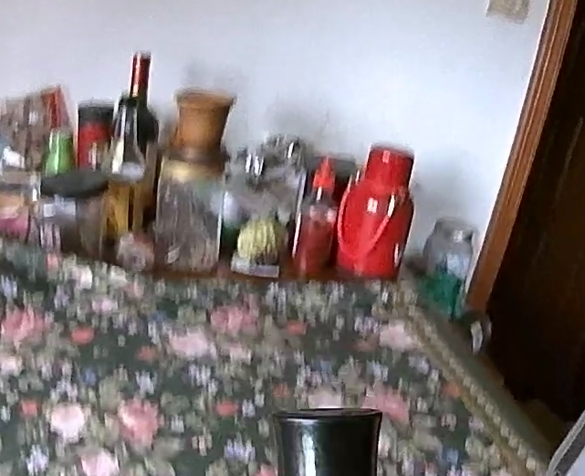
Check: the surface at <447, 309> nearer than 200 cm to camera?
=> yes
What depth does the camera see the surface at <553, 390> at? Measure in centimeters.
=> The depth of the surface at <553, 390> is 196.8 cm.
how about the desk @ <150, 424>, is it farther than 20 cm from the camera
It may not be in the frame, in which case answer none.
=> yes
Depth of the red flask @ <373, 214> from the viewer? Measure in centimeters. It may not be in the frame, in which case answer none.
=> The red flask @ <373, 214> lies at roughly 77.7 cm from the camera.
